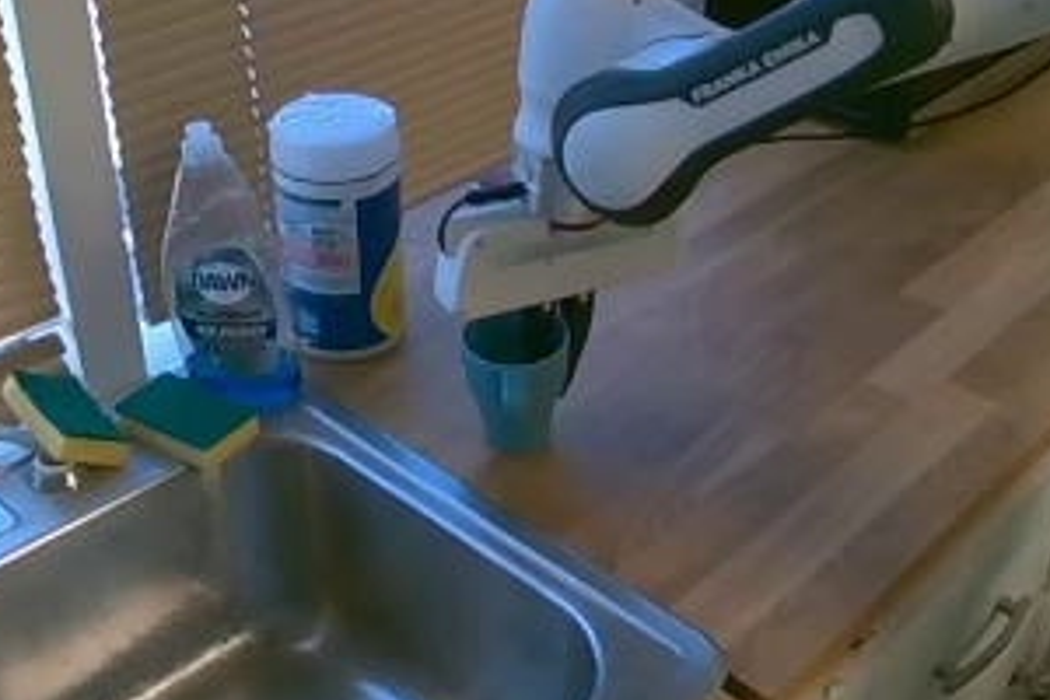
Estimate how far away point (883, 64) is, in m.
0.763
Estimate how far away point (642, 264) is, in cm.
107.9
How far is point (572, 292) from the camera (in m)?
1.068
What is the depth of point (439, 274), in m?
1.022
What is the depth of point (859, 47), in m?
0.765
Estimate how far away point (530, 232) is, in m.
1.010
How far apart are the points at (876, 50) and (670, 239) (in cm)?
33.9
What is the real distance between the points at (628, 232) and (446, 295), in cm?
15.1
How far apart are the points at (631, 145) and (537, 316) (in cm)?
25.5
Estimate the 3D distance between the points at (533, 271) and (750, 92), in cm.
27.5
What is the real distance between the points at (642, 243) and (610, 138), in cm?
24.0
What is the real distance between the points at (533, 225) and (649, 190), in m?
0.175
